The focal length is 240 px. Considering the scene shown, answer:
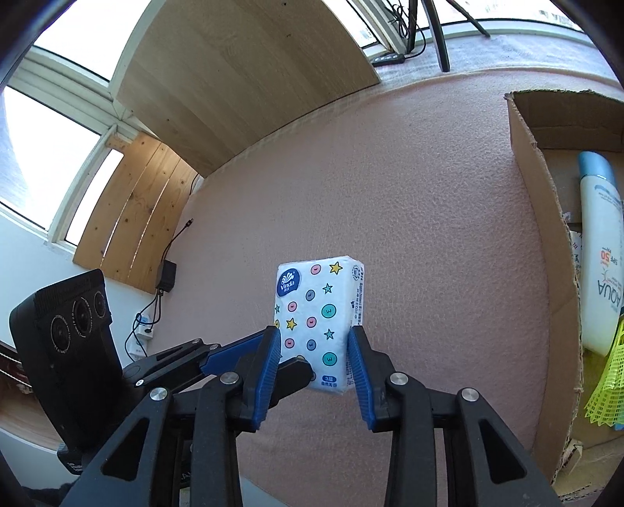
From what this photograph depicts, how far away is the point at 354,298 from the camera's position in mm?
126

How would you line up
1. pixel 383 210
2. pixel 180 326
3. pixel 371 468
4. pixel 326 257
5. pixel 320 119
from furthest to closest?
1. pixel 180 326
2. pixel 320 119
3. pixel 326 257
4. pixel 383 210
5. pixel 371 468

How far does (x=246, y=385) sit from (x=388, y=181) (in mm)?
220

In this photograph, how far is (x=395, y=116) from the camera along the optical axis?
24.6 cm

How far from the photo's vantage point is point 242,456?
0.213 metres

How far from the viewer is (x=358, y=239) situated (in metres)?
0.222

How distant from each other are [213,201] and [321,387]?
0.500m

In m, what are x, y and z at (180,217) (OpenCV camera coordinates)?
(-0.406, -0.163, 0.648)

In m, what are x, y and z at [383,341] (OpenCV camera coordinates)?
(0.055, 0.054, 0.175)

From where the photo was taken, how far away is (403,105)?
24.4cm

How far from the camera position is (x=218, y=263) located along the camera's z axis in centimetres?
37.8

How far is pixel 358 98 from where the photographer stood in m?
0.312

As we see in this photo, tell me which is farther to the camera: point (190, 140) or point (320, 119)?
point (190, 140)

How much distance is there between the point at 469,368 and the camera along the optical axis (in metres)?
0.128

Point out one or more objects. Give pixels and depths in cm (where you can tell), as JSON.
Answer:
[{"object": "wooden board", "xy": [242, 74], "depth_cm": 32.5}, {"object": "white sunscreen bottle", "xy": [601, 254]}]

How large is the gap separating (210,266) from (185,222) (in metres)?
0.292

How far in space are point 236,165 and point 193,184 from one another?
0.281m

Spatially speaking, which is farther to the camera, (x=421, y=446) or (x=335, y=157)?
(x=335, y=157)
